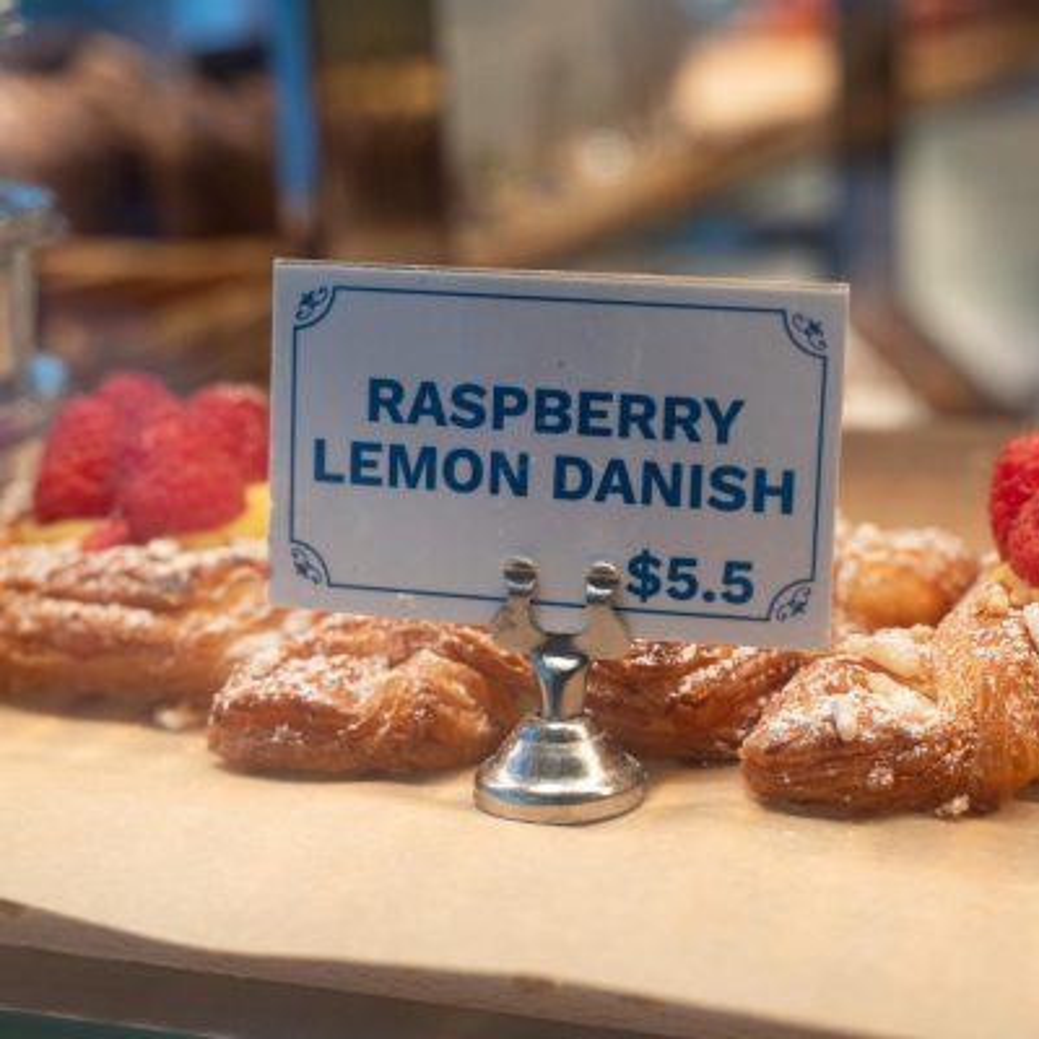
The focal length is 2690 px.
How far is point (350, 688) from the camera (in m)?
0.464
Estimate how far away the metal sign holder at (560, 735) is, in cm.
44.6
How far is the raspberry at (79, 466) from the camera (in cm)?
52.1
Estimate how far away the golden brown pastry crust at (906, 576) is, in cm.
50.4
